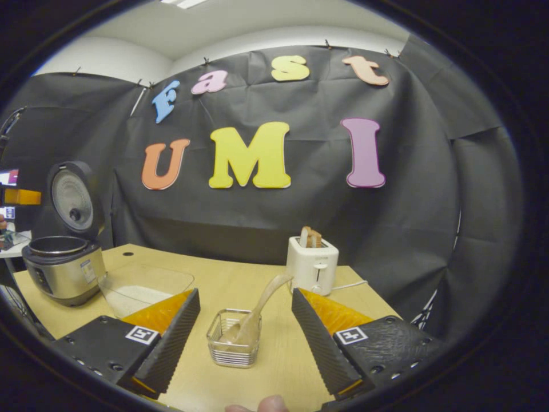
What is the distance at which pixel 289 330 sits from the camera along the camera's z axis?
0.319 metres

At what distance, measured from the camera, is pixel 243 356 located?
0.193m

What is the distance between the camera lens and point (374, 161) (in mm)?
618

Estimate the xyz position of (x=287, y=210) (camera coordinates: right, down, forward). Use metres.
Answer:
(0.049, 0.016, 0.704)

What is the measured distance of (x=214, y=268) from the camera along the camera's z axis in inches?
26.55

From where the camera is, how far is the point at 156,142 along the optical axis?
2.964ft

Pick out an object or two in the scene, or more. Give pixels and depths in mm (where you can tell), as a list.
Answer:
- cooker (64,269)
- wire chopstick holder (231,338)
- wooden spoon (262,303)
- wooden table (246,377)
- white toaster (312,264): 470 mm

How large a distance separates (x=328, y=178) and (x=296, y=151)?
0.168 m

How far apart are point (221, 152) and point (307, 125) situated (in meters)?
0.394

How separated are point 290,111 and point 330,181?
0.377 m

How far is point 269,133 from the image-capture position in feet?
2.395

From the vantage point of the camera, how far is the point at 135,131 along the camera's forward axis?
95.5 centimetres

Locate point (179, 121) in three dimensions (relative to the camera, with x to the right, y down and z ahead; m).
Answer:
(-0.508, -0.572, 0.876)

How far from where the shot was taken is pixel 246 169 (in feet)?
2.453

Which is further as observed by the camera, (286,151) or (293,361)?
(286,151)

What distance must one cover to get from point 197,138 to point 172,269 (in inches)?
27.87

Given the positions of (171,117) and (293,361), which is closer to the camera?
(293,361)

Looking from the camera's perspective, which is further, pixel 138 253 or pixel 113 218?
pixel 113 218
